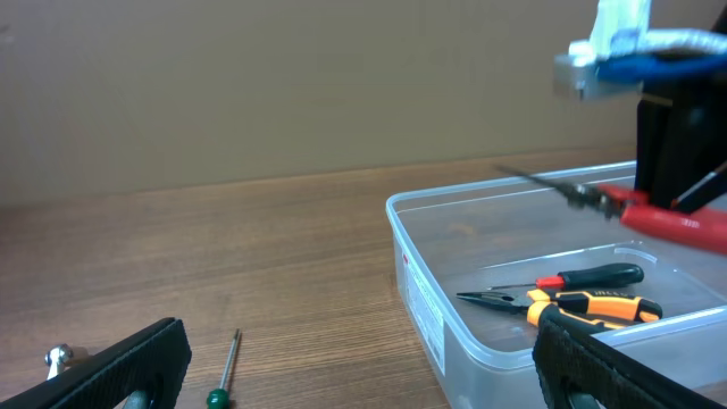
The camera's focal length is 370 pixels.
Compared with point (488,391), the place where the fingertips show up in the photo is higher.
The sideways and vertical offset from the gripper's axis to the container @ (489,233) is 125 millimetres right and 115 millimetres down.
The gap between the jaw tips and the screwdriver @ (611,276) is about 338 millimetres.
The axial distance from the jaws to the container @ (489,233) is 249 millimetres.
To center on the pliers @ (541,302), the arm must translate right.
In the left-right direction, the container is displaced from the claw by 125 millimetres right.
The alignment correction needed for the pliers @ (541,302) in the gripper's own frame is 151 millimetres right and 140 millimetres down.
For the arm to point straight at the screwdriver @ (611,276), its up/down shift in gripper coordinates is 137 millimetres down.
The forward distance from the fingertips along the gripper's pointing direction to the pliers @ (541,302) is 174 millimetres.
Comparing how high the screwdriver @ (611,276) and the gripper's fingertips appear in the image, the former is higher.
